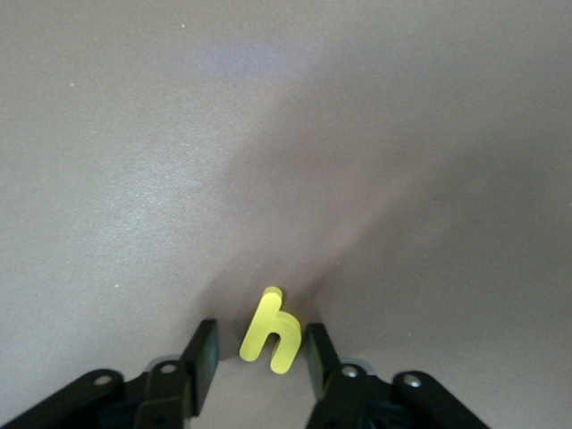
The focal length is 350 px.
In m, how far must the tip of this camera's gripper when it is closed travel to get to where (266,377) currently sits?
0.016

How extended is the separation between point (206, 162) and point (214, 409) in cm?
11.5

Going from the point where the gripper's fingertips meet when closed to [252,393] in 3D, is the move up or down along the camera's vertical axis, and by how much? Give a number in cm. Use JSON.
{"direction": "down", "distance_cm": 2.3}

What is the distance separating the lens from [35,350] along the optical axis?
0.529 feet

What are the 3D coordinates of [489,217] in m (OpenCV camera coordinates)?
(0.084, 0.001, 0.143)

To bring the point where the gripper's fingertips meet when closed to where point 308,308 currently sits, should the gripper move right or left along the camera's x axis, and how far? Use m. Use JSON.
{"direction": "right", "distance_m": 0.020}

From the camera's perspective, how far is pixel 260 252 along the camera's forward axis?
150 millimetres

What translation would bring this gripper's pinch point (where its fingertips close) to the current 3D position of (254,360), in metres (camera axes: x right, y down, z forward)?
(-0.005, 0.006, -0.007)

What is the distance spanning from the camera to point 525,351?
5.93 inches

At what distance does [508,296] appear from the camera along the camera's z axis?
0.484ft

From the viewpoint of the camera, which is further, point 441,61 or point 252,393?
point 252,393

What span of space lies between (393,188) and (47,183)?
0.148 meters

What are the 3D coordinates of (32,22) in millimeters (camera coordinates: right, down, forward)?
(-104, -79, 140)

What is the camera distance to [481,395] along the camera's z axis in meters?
0.155

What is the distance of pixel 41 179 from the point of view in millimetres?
149

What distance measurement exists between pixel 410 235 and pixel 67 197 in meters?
0.149

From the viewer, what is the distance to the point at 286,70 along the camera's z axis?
0.138 m

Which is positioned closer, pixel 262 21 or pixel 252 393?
pixel 262 21

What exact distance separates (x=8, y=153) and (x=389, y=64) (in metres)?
0.165

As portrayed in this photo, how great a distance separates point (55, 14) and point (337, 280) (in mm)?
159

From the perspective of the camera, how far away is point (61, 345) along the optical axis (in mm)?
160

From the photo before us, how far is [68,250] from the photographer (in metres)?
0.153

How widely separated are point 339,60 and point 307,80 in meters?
0.015

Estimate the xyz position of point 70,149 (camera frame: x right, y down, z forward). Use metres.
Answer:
(-0.093, -0.028, 0.147)
